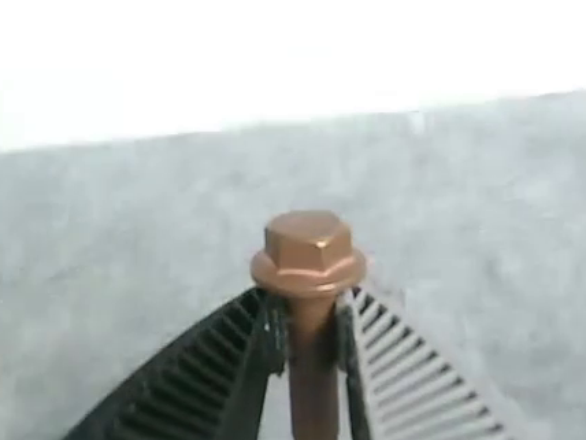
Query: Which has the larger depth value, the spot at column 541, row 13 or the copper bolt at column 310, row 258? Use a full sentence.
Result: Between the spot at column 541, row 13 and the copper bolt at column 310, row 258, the greater distance from the camera belongs to the spot at column 541, row 13.
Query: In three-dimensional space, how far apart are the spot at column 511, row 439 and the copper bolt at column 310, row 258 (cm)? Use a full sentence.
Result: The actual distance between the spot at column 511, row 439 and the copper bolt at column 310, row 258 is close to 4.9 cm.
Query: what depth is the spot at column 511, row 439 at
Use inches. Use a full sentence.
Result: The estimated depth of the spot at column 511, row 439 from the camera is 3.3 in.
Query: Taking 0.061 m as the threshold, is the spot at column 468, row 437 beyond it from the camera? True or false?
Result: True.
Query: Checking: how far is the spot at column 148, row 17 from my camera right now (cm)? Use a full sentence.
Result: The estimated depth of the spot at column 148, row 17 from the camera is 36.3 cm.
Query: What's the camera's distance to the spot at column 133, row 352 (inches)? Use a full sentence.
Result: The spot at column 133, row 352 appears at a camera distance of 10.8 in.
